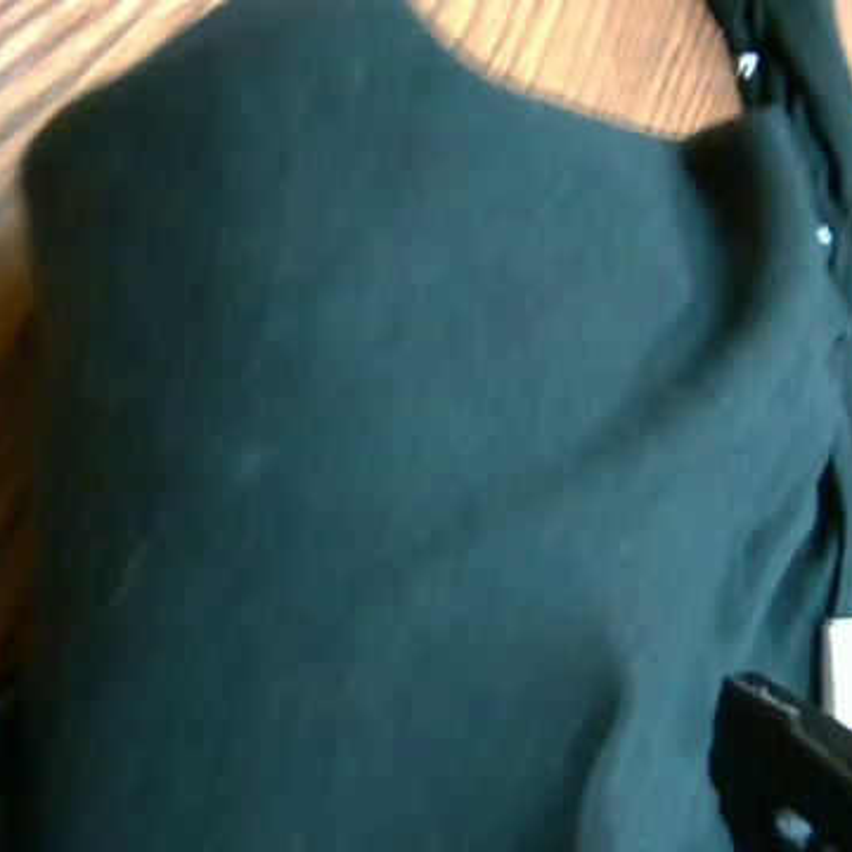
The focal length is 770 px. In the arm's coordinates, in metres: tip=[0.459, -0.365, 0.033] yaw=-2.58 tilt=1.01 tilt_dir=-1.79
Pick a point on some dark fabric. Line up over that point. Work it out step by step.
Dark fabric: pixel (443, 533)
Where the gripper would land: (388, 699)
Gap right in the image ≈ 0.005 m
Gap up in the image ≈ 0.021 m
Image right, in the arm's axes = (cos(yaw), sin(yaw)) = (cos(-2.58), sin(-2.58)) = (-0.846, -0.533)
Image up, in the arm's axes = (-sin(yaw), cos(yaw)) = (0.533, -0.846)
Move = gap right · image right + gap up · image up = 0.005 · (-0.846, -0.533) + 0.021 · (0.533, -0.846) = (0.007, -0.020) m
New position = tip + move = (0.459, -0.365) + (0.007, -0.020) = (0.466, -0.385) m
Distance to move = √(0.007² + (-0.020)²) = 0.021 m
Already lined up (within 0.02 m)? 0.021 ≥ 0.02, so no
